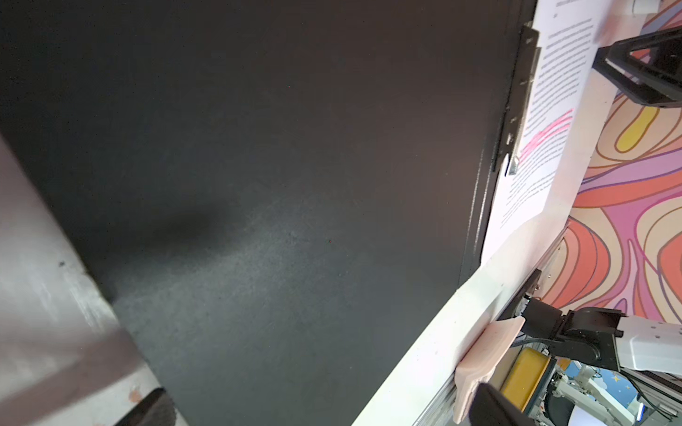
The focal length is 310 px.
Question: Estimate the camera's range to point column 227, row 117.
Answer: Somewhere near 8.6 centimeters.

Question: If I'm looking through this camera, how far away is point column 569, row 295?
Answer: 83.1 centimeters from the camera.

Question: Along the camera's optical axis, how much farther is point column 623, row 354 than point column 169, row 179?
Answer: Depth difference is 39.7 centimeters.

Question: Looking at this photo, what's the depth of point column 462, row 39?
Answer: It's 16.1 centimeters away.

